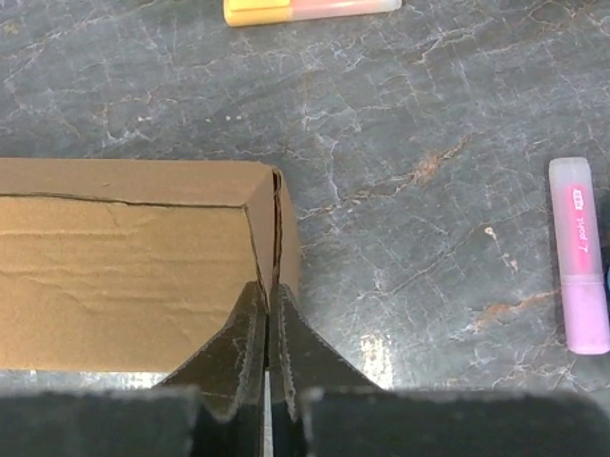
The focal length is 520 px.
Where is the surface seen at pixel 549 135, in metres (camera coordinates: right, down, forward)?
(0.157, -0.060, 0.340)

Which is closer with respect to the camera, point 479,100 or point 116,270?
point 116,270

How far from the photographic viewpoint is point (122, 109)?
349 millimetres

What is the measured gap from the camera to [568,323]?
31.6 centimetres

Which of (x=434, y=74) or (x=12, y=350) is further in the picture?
(x=434, y=74)

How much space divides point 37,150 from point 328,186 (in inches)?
7.92

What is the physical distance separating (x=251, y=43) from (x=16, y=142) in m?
0.177

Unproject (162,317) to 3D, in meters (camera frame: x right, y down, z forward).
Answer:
(-0.042, 0.026, 0.150)

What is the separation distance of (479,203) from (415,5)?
0.141 metres

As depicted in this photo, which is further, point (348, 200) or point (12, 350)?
point (348, 200)

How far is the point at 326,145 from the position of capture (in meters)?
0.343

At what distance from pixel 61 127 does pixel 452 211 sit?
0.269 m

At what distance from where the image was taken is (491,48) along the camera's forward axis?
34.8 centimetres

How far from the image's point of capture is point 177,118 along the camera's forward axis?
0.347 m

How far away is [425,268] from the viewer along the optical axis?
1.089 ft

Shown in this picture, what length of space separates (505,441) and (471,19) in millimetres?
367

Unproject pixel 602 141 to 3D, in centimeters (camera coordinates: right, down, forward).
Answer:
(19.0, -5.6, 33.9)

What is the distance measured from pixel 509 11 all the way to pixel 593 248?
0.541 feet

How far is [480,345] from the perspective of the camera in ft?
1.068

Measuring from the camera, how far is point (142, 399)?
34 mm

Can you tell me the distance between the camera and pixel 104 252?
0.487 feet
